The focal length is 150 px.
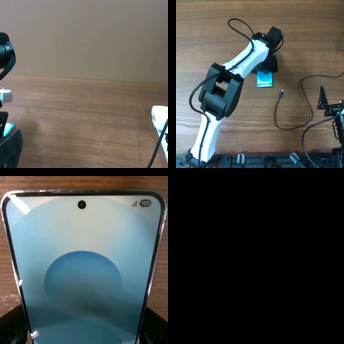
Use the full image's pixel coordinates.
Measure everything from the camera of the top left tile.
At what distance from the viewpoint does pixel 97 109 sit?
446mm

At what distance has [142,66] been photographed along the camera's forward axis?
58.7 cm

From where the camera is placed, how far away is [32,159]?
300 millimetres

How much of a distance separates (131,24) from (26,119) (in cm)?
46.0

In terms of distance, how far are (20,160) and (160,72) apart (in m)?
0.551

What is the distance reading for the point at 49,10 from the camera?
56.0cm

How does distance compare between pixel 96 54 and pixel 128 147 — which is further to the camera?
pixel 96 54

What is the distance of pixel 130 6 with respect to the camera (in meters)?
0.506

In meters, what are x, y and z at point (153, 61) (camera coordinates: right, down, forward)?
(0.274, -0.087, 0.573)

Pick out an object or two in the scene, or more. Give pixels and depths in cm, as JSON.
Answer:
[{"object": "socket", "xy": [165, 115], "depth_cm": 32.1}]

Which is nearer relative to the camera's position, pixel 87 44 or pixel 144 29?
pixel 144 29

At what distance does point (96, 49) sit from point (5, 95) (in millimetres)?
367

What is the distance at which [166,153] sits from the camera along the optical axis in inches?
11.46

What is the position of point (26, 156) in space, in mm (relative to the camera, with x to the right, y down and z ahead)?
(-114, 143, 309)

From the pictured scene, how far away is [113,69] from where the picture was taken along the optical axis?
61.3cm

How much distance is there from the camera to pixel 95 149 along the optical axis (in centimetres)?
31.7

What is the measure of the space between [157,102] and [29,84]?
47.2 centimetres

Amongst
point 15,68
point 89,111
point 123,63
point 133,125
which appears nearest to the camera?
point 133,125
